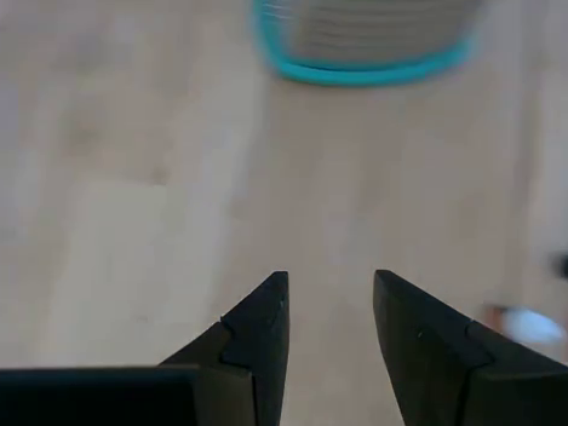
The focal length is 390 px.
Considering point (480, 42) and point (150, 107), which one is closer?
point (150, 107)

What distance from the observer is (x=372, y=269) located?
250 millimetres

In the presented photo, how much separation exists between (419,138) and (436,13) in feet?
0.255

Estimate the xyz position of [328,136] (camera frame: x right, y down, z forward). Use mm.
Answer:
(30, -52, 264)

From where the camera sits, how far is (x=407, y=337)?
8.0 cm

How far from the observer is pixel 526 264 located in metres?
0.256

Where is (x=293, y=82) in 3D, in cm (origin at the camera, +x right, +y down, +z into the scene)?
(0.7, -8.9, 27.0)

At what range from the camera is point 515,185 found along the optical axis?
265mm

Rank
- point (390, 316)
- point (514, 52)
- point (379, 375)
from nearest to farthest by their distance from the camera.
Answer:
point (390, 316)
point (379, 375)
point (514, 52)

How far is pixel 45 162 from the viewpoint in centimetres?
25.0

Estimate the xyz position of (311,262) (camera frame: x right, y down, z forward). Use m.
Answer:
(0.018, 0.031, 0.249)

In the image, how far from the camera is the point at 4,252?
0.239 m

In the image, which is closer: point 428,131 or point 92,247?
point 92,247

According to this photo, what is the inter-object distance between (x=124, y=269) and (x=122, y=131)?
8.9 centimetres

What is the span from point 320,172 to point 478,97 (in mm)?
129

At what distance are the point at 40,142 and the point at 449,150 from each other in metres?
0.270

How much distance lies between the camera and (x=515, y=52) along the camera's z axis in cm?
28.4

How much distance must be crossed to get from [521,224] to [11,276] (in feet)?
1.073

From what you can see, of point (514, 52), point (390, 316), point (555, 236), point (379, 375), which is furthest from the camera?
point (514, 52)

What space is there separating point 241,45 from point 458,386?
0.262m

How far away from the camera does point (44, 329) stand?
232 millimetres

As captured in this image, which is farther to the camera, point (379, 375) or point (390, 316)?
point (379, 375)

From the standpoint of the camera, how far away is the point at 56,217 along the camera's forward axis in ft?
0.802
